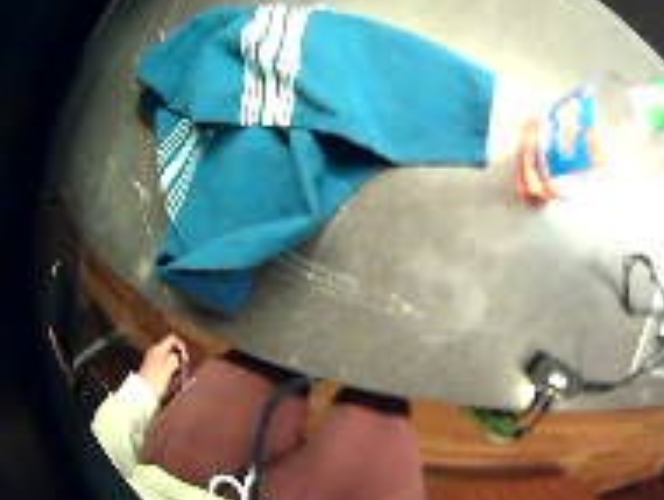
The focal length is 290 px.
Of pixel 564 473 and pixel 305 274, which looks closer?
pixel 305 274

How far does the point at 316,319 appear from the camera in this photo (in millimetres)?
297

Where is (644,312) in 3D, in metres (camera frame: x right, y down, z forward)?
(0.400, 0.099, 0.210)

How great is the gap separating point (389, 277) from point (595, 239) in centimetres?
24.1

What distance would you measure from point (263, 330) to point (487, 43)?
15.41 inches

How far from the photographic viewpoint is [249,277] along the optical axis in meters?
0.300

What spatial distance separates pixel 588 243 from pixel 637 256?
0.064 meters

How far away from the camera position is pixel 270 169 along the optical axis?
0.269 meters

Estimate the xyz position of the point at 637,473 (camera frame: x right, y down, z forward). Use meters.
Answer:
(1.752, 1.727, 0.745)

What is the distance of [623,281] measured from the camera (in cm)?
21.6

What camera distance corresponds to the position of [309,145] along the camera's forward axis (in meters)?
0.240

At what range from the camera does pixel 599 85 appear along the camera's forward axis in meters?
0.114

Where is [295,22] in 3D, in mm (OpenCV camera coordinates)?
(-74, -234, 262)

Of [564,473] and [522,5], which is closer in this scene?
[522,5]

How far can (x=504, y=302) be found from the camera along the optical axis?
0.253 m

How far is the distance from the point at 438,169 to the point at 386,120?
7.0 cm

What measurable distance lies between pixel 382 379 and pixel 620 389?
39.4cm

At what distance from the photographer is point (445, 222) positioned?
0.841ft

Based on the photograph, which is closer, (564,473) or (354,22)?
(354,22)

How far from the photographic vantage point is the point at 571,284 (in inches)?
9.19

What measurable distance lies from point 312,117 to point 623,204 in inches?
14.21
